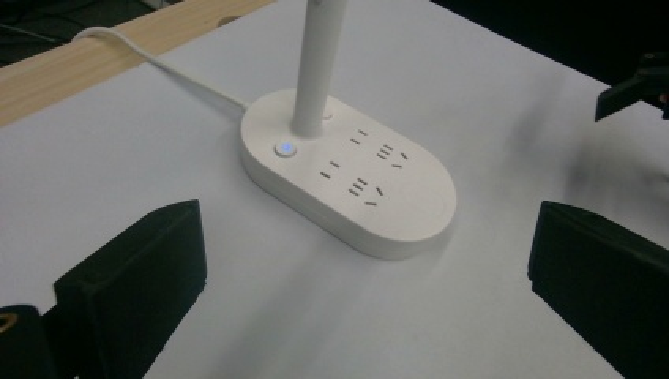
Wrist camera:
(1) Estimate how far from the lens pixel (231, 128) is.
Solution: 11.7 in
(2) The small lit blue button at pixel (286, 150) — depth?
Solution: 9.9 in
(3) Of pixel (153, 57) and pixel (488, 327), which is a longer way from the camera?
Solution: Pixel (153, 57)
(4) Could you estimate how far pixel (311, 82) is from the camera?
Solution: 8.8 in
(5) Depth check: is pixel (104, 147) in front of pixel (82, 363) from the camera's point of view?
Solution: Nope
(6) What distance is pixel (328, 255) from the camera at?
Solution: 9.7 in
(7) Between pixel (328, 255) and the small lit blue button at pixel (286, 150), how far is it?
Solution: 3.2 in
(8) How far from pixel (311, 82) is pixel (82, 363)?
Solution: 7.7 in
